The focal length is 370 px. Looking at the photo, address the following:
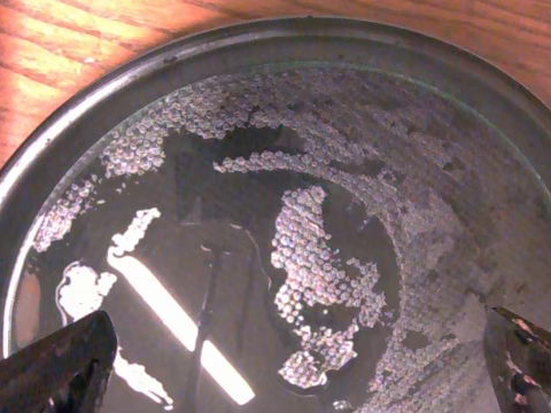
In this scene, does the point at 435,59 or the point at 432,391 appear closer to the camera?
the point at 435,59

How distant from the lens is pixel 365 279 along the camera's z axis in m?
0.21

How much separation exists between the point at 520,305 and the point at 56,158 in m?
0.26

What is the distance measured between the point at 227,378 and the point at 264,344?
29 millimetres

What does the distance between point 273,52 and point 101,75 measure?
82mm

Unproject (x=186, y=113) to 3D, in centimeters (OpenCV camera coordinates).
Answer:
(-4.2, -4.5, 17.9)

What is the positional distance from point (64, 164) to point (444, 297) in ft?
0.70

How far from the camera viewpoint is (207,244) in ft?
0.64

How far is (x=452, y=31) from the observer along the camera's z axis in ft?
0.59

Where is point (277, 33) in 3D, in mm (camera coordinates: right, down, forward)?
(1, -74, 159)

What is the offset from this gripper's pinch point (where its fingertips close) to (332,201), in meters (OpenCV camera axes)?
(0.026, -0.037, 0.099)

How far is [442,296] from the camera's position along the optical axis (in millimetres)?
212

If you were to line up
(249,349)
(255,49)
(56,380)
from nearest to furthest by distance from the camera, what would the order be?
(56,380), (255,49), (249,349)

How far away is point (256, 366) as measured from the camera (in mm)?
213

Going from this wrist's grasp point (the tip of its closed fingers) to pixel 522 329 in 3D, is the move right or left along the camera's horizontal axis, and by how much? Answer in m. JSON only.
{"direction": "right", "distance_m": 0.049}

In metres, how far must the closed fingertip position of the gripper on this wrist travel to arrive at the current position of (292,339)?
0.12

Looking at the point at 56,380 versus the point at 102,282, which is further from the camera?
the point at 102,282

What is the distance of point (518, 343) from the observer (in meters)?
0.08

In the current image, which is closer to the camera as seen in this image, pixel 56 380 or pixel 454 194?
pixel 56 380

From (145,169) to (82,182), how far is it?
31 mm

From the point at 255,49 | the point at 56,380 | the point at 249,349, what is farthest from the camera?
the point at 249,349

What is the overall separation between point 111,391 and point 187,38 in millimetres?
189

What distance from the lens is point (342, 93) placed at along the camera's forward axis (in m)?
0.18

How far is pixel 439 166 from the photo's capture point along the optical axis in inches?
7.59

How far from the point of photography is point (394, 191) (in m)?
0.20

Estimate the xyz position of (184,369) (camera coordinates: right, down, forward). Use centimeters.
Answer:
(-5.1, 9.2, 21.0)

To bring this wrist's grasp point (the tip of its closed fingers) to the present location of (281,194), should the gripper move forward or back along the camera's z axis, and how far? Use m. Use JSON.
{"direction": "forward", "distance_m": 0.097}
